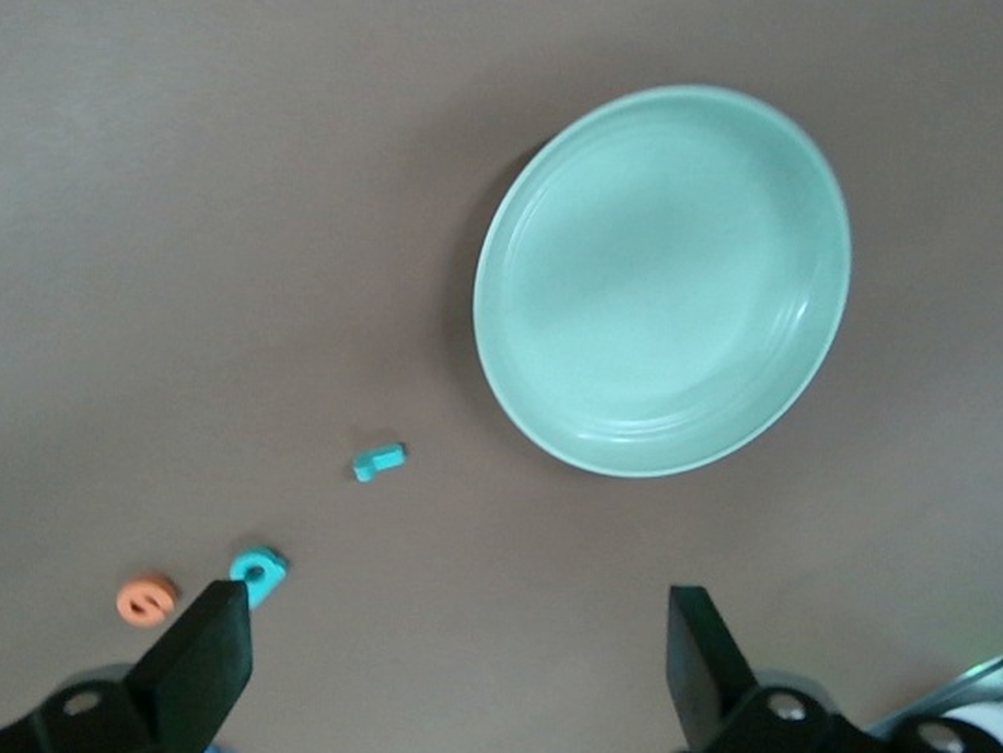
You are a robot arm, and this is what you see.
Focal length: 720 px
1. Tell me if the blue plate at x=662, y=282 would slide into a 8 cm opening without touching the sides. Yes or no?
no
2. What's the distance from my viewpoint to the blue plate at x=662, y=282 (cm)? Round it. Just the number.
37
